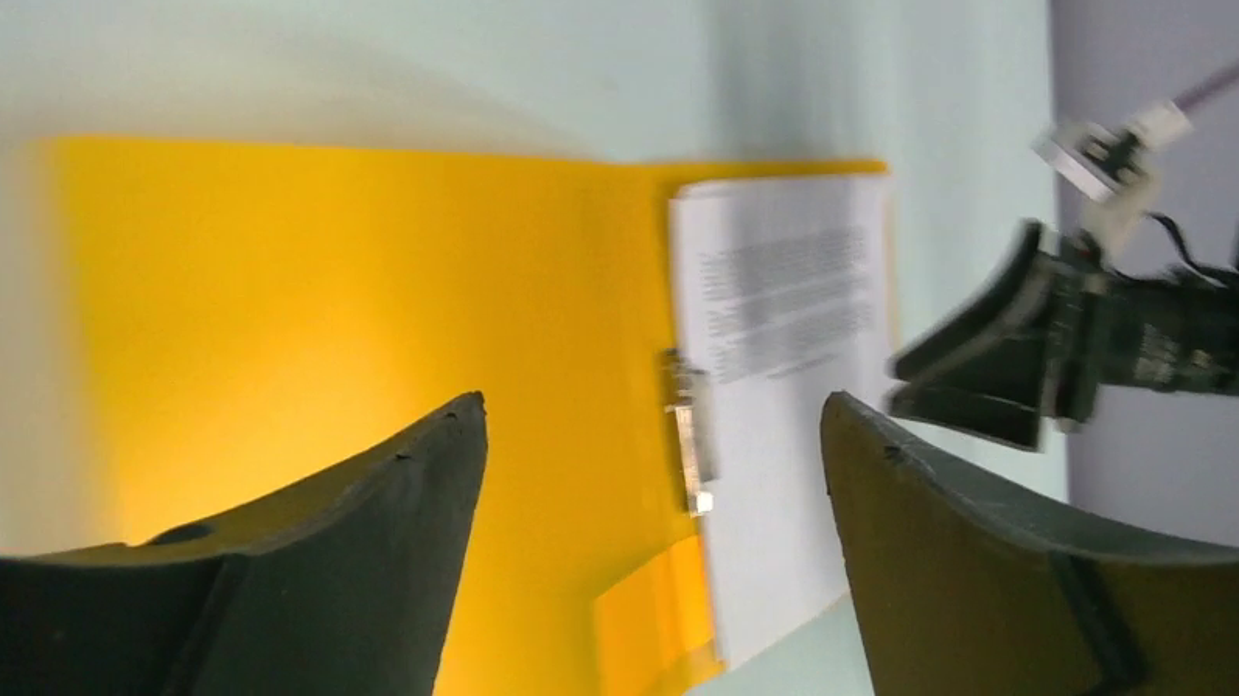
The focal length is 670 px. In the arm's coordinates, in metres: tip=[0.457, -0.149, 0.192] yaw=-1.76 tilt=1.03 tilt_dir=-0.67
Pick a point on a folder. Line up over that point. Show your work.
Folder: at (313, 285)
Going straight down, the gripper lands at: (412, 367)
Offset right in the picture ≈ -0.039 m
Offset up in the picture ≈ 0.035 m
Picture right, in the arm's axes = (cos(yaw), sin(yaw)) = (cos(-1.76), sin(-1.76)) = (-0.188, -0.982)
Picture up, in the arm's axes = (-sin(yaw), cos(yaw)) = (0.982, -0.188)
Move = offset right × picture right + offset up × picture up = -0.039 × (-0.188, -0.982) + 0.035 × (0.982, -0.188) = (0.042, 0.032) m
Target = tip + move = (0.457, -0.149) + (0.042, 0.032) = (0.499, -0.117) m
Distance to move = √(0.042² + 0.032²) = 0.053 m
Lined up before moving (within 0.02 m)? 0.053 ≥ 0.02, so no
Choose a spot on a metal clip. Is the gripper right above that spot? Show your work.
Metal clip: at (689, 378)
Going straight down, the gripper lands at: (412, 367)
Offset right in the picture ≈ 0.160 m
Offset up in the picture ≈ -0.014 m
Picture right, in the arm's axes = (cos(yaw), sin(yaw)) = (cos(-1.76), sin(-1.76)) = (-0.188, -0.982)
Picture up, in the arm's axes = (-sin(yaw), cos(yaw)) = (0.982, -0.188)
Move = offset right × picture right + offset up × picture up = 0.160 × (-0.188, -0.982) + (-0.014) × (0.982, -0.188) = (-0.044, -0.154) m
Target = tip + move = (0.457, -0.149) + (-0.044, -0.154) = (0.413, -0.303) m
Distance to move = √((-0.044)² + (-0.154)²) = 0.160 m
Lined up (within 0.02 m)? 0.160 ≥ 0.02, so no
